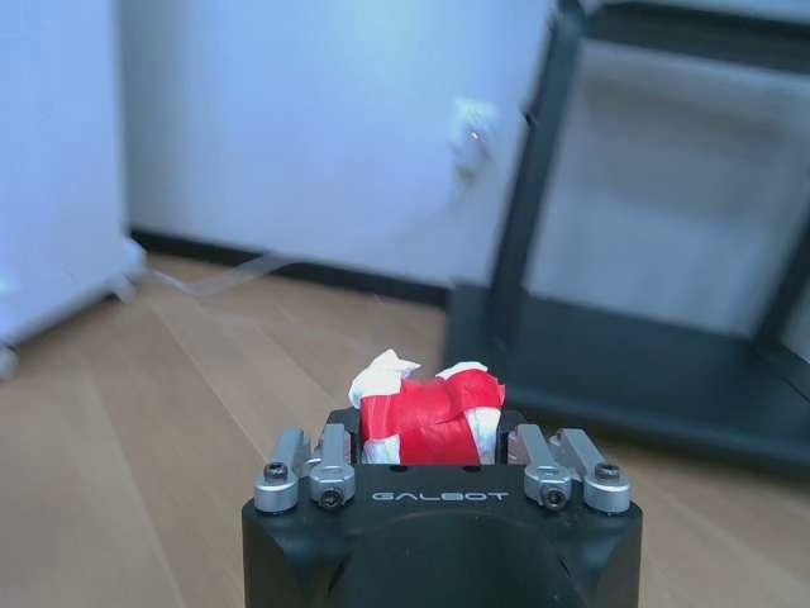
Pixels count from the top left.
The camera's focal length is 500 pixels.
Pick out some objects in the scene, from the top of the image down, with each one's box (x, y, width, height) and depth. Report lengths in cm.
1. black metal shelf: [444, 0, 366, 472]; 76.8 cm
2. white cabinet: [0, 0, 142, 346]; 70.7 cm
3. white wall outlet: [449, 98, 48, 78]; 95.7 cm
4. white power cord: [142, 252, 158, 46]; 111.4 cm

